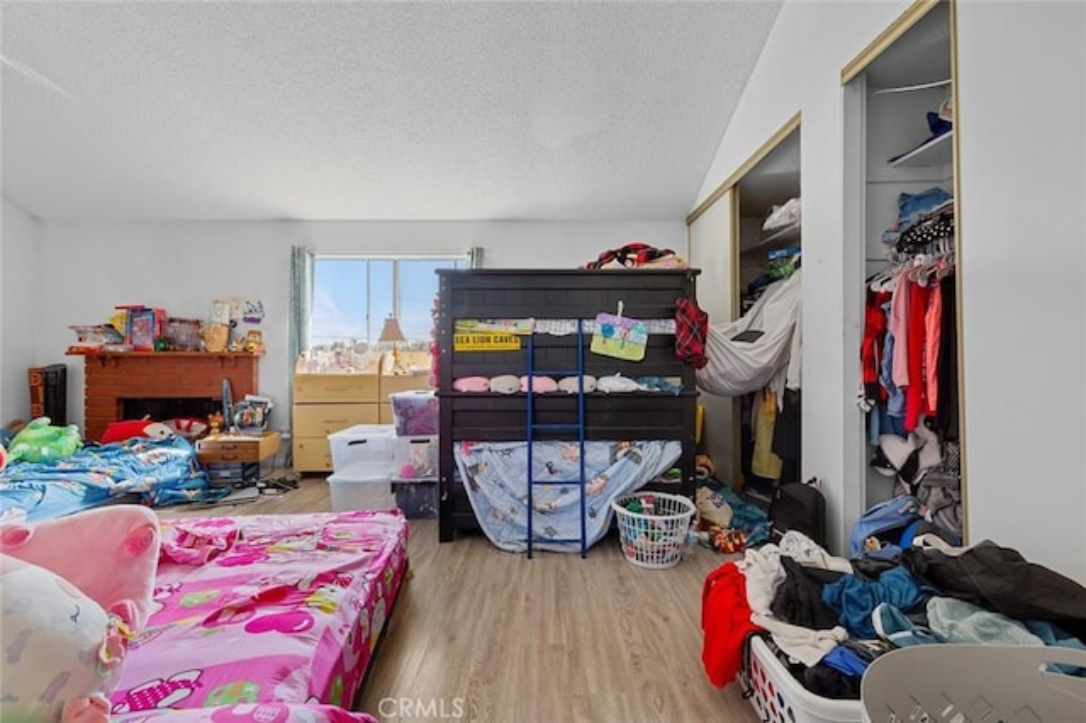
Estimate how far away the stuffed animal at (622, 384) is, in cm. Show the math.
Endpoints: (596, 389), (643, 387)
Physical size ≈ 26.0 cm
Size in the image = √((643 − 596)² + (389 − 387)²) = 47 px
Focal length ≈ 470 px
Depth = focal length × physical size / size in the image = 470 × 26.0 / 47 = 260.0 cm
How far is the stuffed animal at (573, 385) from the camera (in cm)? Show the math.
Endpoints: (557, 385), (596, 383)
Physical size ≈ 21.8 cm
Size in the image = √((596 − 557)² + (385 − 383)²) = 39 px
Depth = focal length × physical size / size in the image = 470 × 21.8 / 39 = 262.7 cm
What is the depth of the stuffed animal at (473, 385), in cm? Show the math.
Endpoints: (453, 384), (489, 384)
Physical size ≈ 20.0 cm
Size in the image = 489 − 453 = 36 px
Depth = focal length × physical size / size in the image = 470 × 20.0 / 36 = 261.1 cm
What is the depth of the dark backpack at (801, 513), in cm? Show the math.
Endpoints: (816, 478), (816, 543)
Physical size ≈ 31.8 cm
Size in the image = 543 − 478 = 65 px
Depth = focal length × physical size / size in the image = 470 × 31.8 / 65 = 229.9 cm
